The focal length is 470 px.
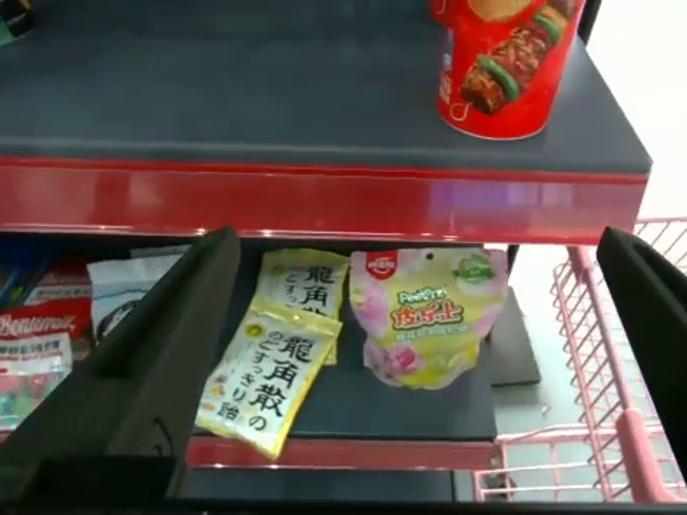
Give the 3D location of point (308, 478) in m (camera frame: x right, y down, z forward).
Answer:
(-0.066, 0.431, 0.912)

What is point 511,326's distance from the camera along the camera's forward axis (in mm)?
1257

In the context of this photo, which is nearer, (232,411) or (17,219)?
(17,219)

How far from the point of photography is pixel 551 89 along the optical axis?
0.789ft

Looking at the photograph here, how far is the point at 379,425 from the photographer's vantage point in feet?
1.959

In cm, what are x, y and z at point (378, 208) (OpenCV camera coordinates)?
(2.0, -2.7, 25.4)

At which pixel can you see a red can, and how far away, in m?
(505, 65), 0.224 m

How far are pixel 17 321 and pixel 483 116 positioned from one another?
2.212ft

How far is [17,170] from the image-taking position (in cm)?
25.6

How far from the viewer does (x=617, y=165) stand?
0.811 feet

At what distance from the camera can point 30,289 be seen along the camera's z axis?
71.1 centimetres

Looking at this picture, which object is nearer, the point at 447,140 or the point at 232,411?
the point at 447,140

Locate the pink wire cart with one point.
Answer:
(631, 447)

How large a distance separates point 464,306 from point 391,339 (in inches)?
3.83

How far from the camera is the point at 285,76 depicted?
1.004 feet

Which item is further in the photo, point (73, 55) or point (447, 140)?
point (73, 55)

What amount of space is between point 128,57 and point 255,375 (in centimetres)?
40.7

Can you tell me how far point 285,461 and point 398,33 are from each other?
505 mm

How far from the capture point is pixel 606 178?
9.74 inches
